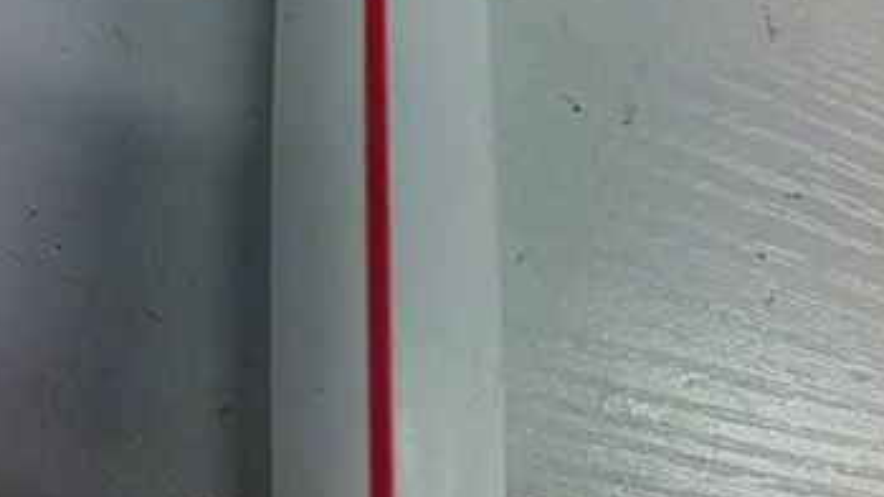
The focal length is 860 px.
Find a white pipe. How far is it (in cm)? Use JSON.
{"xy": [388, 462], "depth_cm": 8.7}
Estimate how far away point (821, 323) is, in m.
0.104
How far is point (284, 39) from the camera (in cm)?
11.2
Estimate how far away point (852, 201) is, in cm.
10.8
